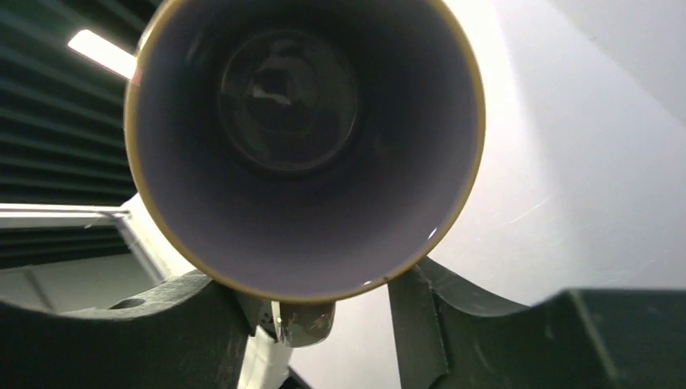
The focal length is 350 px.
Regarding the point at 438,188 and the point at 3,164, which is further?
the point at 3,164

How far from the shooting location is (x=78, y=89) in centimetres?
212.7

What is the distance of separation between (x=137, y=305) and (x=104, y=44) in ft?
7.46

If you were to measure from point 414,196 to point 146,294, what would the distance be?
0.07 m

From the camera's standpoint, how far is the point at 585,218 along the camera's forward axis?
2.260ft

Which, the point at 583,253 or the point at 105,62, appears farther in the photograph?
the point at 105,62

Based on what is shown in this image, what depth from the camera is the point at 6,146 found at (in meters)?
2.08

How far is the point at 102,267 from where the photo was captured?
131.49 inches

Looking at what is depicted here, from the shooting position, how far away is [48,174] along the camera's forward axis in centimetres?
247.5

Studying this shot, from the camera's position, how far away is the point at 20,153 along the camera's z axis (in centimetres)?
218.2

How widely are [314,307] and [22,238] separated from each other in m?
3.65

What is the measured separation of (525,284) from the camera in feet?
2.29

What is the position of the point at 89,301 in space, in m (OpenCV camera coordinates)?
(-2.192, 0.893, 2.990)

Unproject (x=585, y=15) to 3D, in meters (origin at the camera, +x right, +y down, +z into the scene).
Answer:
(0.496, -0.374, 0.712)

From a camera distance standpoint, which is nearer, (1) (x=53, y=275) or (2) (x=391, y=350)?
(2) (x=391, y=350)

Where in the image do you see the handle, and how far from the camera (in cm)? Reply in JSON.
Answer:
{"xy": [305, 322], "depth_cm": 12.0}

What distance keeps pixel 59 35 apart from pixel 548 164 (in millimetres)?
2263

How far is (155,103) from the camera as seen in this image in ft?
0.27
